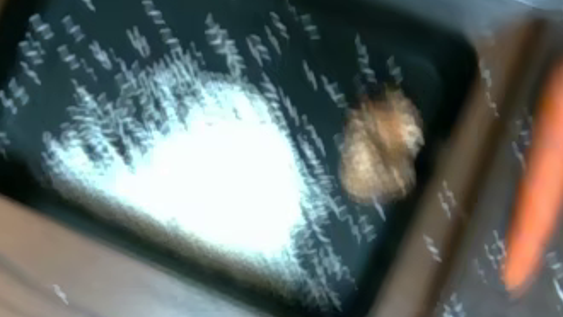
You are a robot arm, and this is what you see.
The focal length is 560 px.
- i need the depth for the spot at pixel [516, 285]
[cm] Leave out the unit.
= 33.7
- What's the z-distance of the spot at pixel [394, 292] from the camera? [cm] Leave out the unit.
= 34.0
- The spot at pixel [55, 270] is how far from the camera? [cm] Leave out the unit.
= 34.2
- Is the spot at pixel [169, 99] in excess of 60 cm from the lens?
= no
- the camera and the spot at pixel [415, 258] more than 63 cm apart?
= no
